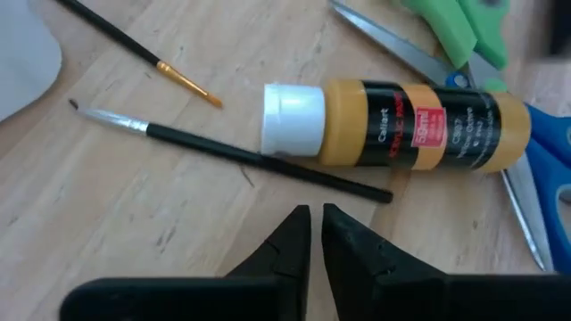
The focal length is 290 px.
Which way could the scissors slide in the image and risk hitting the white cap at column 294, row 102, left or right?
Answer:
left
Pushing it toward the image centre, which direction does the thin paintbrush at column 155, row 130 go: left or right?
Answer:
right
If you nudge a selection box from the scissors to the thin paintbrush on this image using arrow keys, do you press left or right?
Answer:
left
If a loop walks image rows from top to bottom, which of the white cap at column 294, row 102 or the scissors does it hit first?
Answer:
the white cap
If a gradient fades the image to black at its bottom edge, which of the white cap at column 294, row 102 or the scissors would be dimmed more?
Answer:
the scissors
